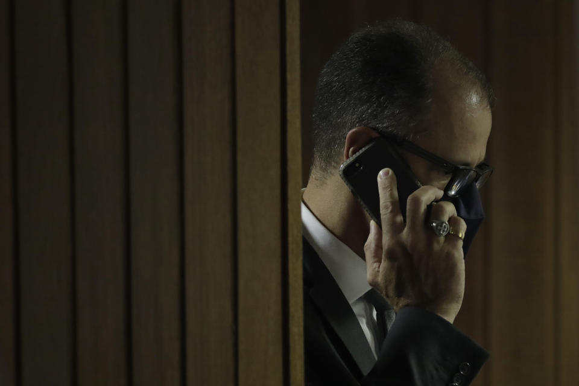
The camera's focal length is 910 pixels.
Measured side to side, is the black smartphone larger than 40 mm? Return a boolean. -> true
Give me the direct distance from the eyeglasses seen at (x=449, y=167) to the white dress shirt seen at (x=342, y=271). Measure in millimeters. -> 157 mm
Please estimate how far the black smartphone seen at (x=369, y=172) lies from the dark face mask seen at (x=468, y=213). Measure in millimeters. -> 123 mm
